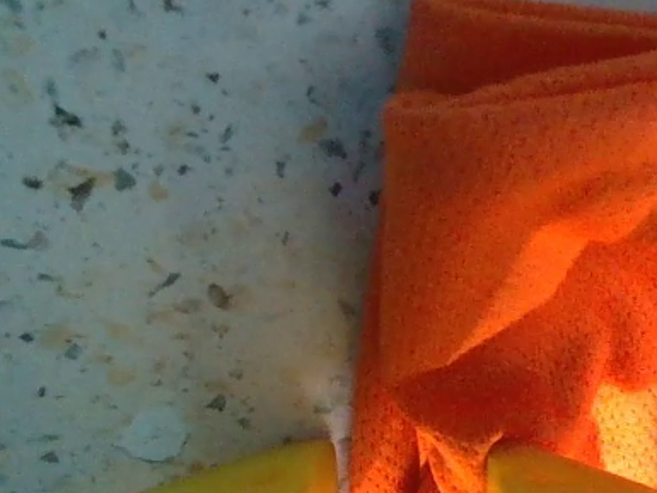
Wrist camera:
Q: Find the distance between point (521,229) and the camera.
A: ~2.9 in
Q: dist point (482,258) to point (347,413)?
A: ~1.2 in
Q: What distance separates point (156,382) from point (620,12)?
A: ~2.7 in
